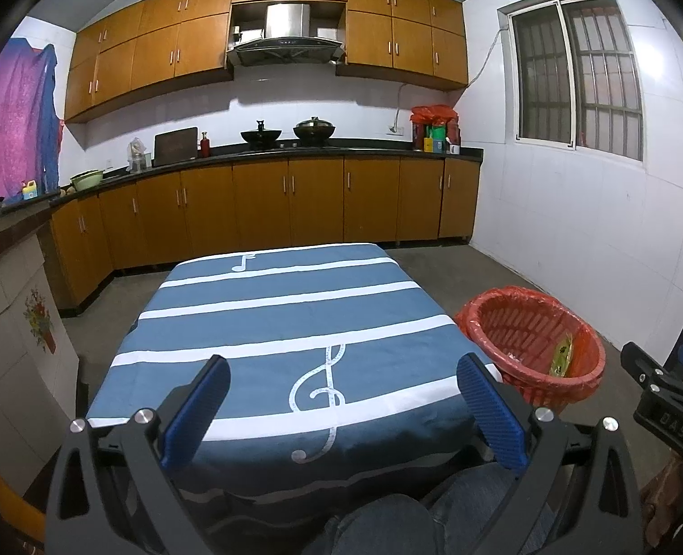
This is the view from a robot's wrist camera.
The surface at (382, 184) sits 6 feet from the camera.
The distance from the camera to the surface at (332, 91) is 7 feet.
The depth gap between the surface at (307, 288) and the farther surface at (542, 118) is 3 feet.
